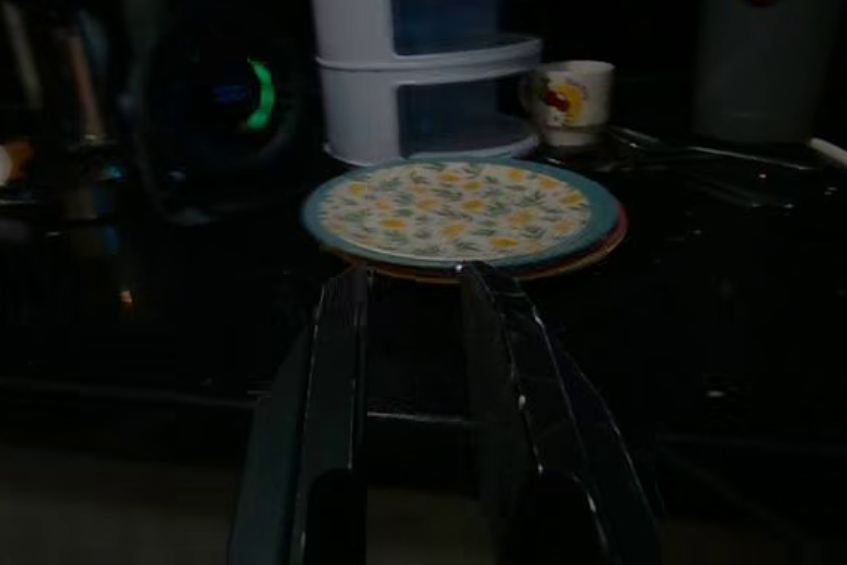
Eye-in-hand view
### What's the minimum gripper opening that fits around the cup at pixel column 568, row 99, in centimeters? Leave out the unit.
8.5

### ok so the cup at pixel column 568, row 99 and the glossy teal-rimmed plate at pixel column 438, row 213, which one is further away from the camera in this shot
cup

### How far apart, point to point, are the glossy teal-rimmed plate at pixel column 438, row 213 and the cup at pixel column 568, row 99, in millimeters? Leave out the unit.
271

